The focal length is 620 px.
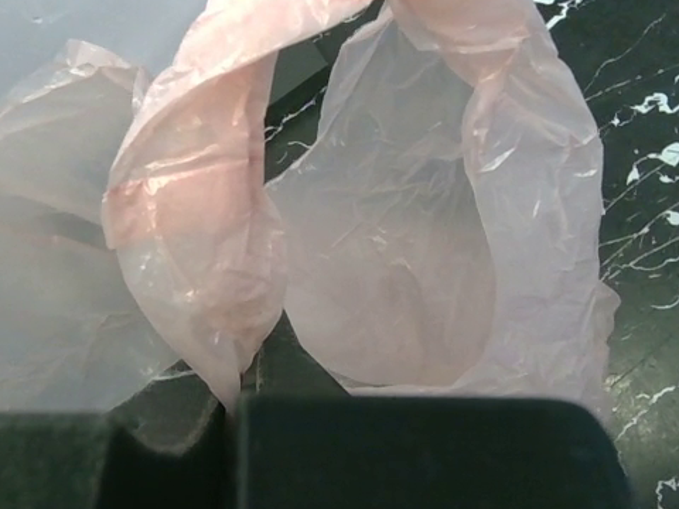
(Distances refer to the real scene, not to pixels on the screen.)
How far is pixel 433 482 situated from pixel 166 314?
83 mm

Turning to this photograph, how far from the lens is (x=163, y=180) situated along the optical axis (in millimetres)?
107

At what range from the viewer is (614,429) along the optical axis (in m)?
0.419

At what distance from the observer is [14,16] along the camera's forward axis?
0.550 meters

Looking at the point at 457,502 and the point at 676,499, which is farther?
the point at 676,499

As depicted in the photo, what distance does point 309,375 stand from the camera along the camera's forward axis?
93 millimetres

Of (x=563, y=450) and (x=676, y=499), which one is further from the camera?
(x=676, y=499)

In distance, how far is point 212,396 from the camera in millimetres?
84

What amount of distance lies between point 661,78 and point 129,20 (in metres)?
0.501

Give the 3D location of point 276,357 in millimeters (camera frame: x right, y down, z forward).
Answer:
(-11, 17, 101)

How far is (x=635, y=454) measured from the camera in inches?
16.17

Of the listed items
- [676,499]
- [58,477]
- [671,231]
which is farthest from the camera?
[671,231]

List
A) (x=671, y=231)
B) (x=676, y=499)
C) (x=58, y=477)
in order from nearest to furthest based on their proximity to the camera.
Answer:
(x=58, y=477) → (x=676, y=499) → (x=671, y=231)

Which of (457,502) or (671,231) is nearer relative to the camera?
(457,502)

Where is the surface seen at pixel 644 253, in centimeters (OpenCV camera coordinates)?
(20.9, -0.1, 44.2)

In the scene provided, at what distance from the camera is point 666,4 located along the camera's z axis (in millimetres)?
486

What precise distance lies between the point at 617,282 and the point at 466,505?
0.450 meters

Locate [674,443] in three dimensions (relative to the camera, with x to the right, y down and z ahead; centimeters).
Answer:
(20.8, 11.8, 40.6)

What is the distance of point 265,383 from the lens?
0.295ft

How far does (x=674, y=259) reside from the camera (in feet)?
1.426
